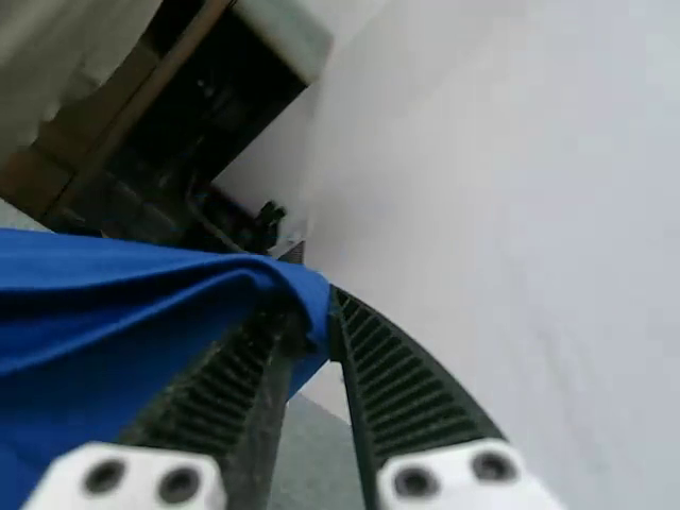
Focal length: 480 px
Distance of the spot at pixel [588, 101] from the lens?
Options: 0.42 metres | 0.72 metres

0.72 metres

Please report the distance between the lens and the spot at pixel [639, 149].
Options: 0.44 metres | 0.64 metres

0.64 metres

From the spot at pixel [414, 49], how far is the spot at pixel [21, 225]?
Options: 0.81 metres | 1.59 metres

0.81 metres

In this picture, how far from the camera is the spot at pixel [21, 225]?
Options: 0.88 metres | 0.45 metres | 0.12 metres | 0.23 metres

0.45 metres

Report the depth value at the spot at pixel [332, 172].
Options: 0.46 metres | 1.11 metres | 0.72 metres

1.11 metres

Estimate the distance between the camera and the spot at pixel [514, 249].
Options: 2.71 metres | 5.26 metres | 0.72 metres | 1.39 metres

0.72 metres

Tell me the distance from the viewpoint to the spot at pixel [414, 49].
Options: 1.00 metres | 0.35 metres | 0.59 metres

1.00 metres

